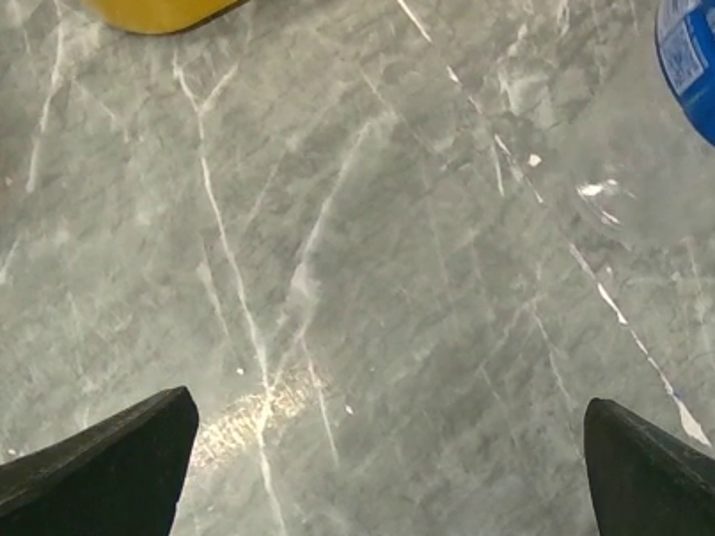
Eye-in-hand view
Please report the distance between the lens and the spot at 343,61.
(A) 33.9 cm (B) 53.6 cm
A
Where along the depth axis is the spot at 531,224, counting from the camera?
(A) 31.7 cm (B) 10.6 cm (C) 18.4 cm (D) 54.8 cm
A
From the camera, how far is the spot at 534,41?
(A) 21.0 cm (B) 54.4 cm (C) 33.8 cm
C
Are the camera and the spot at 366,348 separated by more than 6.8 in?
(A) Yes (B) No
A
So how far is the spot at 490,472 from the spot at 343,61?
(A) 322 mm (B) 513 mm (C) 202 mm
C
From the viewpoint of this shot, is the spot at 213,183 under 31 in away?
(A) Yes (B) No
A
